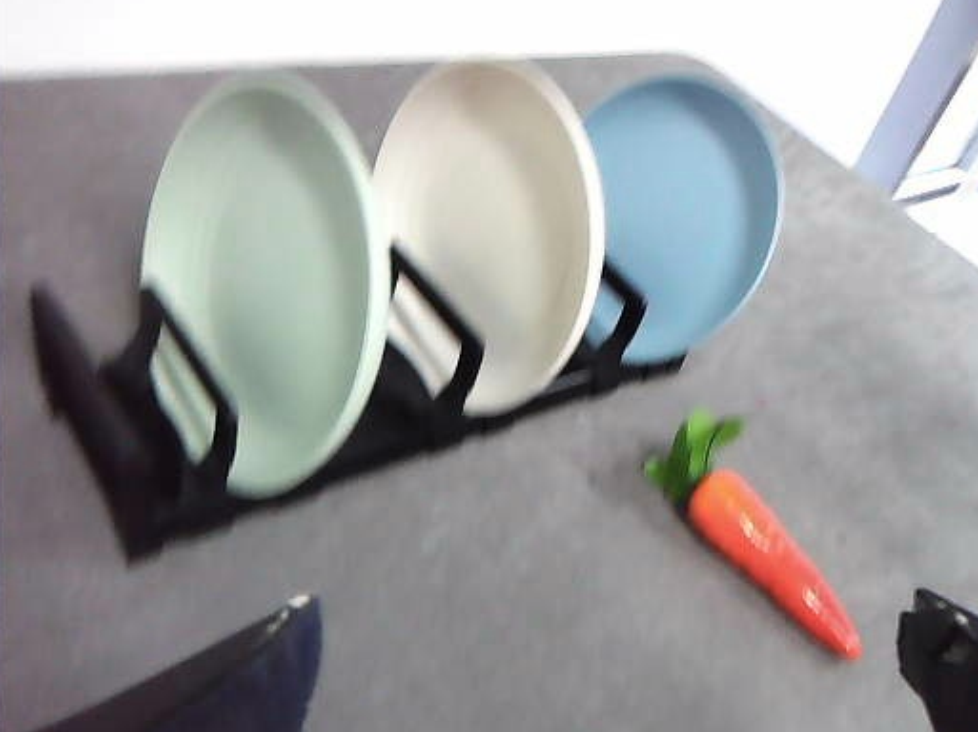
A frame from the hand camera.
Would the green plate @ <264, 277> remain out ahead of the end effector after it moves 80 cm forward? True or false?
False
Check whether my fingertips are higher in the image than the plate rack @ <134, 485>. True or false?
False.
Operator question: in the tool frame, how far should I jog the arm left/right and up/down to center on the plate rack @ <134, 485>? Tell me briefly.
The gripper should go 22.2 cm left and 8.5 cm down.
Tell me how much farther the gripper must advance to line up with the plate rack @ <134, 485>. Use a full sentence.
For the fingertips to be even with the plate rack @ <134, 485>, the arm must advance 25.5 cm.
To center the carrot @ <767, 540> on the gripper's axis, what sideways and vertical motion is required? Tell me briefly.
The gripper should go 9.4 cm right and 17.1 cm down.
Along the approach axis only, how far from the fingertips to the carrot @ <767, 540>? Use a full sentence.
Moving straight along its axis, the tool tip reaches the level of the carrot @ <767, 540> after 36.9 cm.
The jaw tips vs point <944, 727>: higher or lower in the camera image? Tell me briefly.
In the camera image, the jaw tips appear higher than point <944, 727>.
